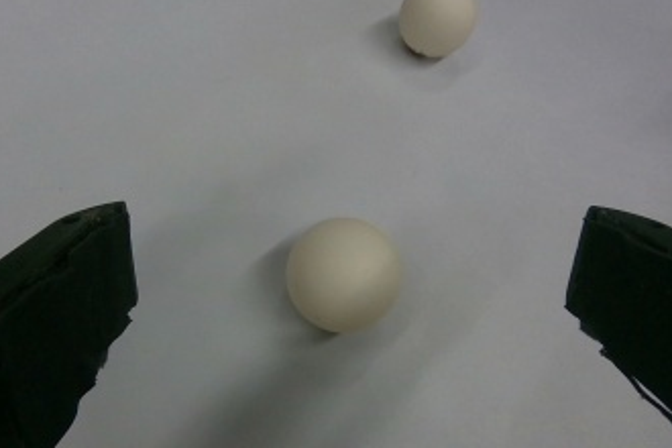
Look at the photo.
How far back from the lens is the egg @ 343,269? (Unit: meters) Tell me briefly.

From the viewpoint of this photo, the egg @ 343,269 is 0.141 m away.

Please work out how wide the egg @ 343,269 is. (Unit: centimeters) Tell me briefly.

Measured across, the egg @ 343,269 comes to 3.8 cm.

